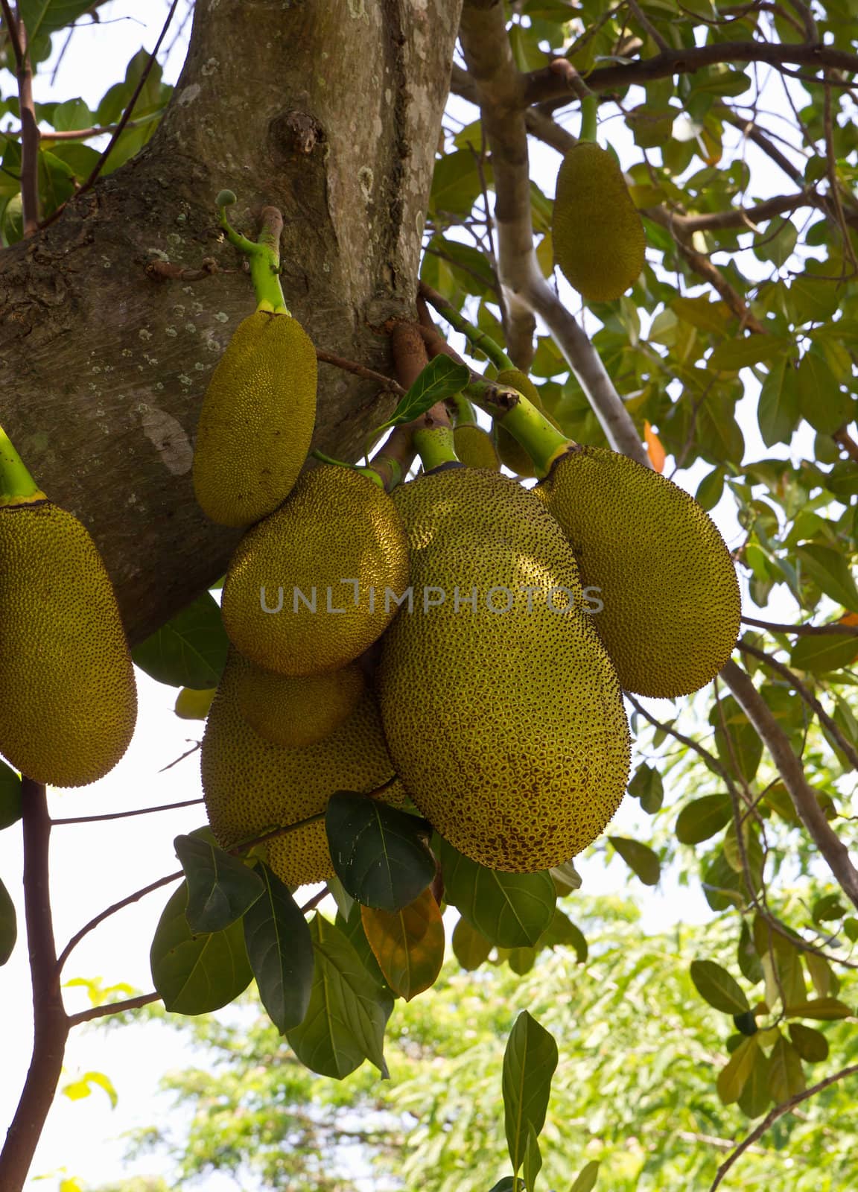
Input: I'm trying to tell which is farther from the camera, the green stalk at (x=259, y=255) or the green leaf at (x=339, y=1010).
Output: the green leaf
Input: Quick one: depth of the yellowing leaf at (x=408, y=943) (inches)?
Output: 59.4 inches
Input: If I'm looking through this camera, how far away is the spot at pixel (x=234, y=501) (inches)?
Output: 49.0 inches
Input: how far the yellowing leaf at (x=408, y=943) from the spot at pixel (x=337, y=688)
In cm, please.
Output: 34.5 centimeters
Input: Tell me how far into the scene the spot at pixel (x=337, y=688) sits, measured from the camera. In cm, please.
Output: 127.4 centimeters
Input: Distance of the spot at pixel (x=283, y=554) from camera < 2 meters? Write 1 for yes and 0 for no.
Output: 1
